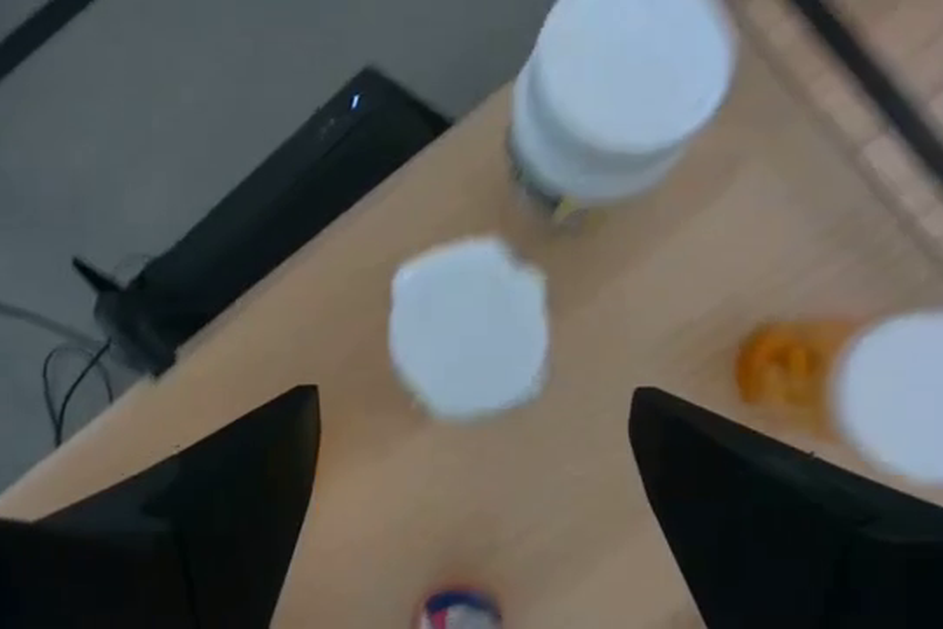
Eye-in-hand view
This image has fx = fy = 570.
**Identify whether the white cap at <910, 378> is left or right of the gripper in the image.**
Going by the photo, right.

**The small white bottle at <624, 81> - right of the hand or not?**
yes

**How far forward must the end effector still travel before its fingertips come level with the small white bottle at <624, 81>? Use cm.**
The small white bottle at <624, 81>: 4.0cm.

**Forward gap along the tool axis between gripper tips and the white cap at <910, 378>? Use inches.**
1.4in along the approach axis.

